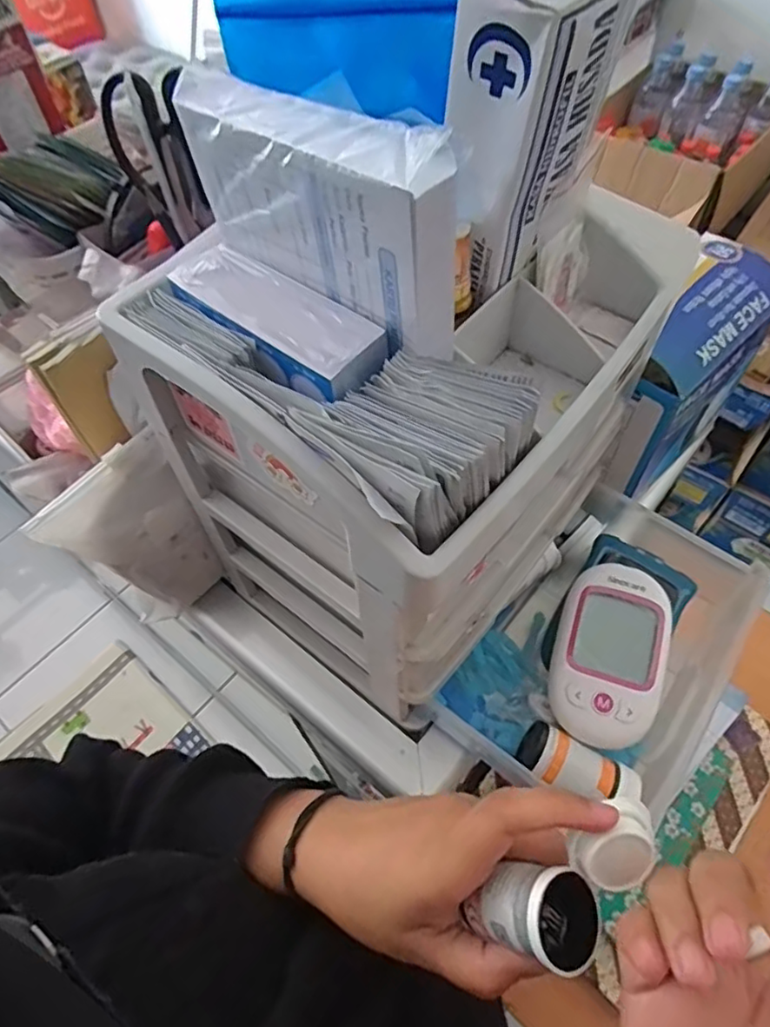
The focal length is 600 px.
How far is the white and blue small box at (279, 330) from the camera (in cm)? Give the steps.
Opposite edges: (173, 272), (370, 377)
Real size ~ 8.0 cm
Apparent size = sqrt((370 - 173)**2 + (377 - 272)**2) = 223 px
Distance = focal length * real size / apparent size = 600 * 8.0 / 223 = 21.5 cm
